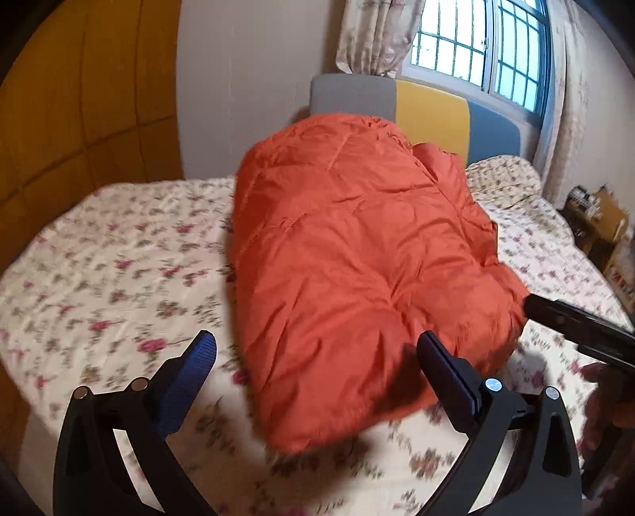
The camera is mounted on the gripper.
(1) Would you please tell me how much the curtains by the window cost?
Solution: Sorry, the photo can't show that.
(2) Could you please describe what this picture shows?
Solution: A puffy orange-red quilted item lies on a bed with floral bedding and a grey, yellow and blue headboard, near a curtained window, with black gripper jaws in the foreground.
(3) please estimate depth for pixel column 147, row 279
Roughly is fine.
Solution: 24cm
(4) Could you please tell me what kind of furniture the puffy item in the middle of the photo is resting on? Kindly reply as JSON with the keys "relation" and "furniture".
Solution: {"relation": "on", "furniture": "bed"}
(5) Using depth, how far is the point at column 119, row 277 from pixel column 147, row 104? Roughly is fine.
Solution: 135cm
